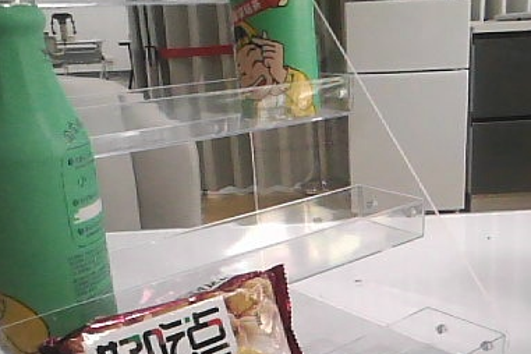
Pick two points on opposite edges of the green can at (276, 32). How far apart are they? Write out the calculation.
True size ≈ 6.3 cm
Endpoints: (234, 36), (314, 29)
Size in pixels = sqrt((314 - 234)^2 + (36 - 29)^2) = 80 px
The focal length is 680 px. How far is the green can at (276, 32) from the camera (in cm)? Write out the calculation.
Depth = focal length * true size / size in pixels = 680 * 6.3 / 80 = 53.5 cm
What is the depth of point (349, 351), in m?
0.584
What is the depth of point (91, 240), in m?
0.371
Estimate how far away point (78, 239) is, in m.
0.364
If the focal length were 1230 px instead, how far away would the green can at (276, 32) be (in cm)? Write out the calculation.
Depth = focal length * true size / size in pixels = 1230 * 6.3 / 80 = 96.9 cm
